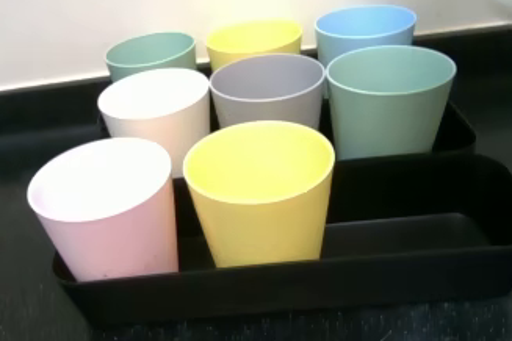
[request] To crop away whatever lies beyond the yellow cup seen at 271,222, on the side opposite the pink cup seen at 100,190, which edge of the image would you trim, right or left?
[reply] right
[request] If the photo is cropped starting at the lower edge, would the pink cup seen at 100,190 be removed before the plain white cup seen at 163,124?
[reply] yes
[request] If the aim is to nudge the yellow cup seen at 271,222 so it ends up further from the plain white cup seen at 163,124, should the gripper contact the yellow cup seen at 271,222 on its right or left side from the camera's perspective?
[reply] left
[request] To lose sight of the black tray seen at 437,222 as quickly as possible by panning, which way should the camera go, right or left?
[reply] left
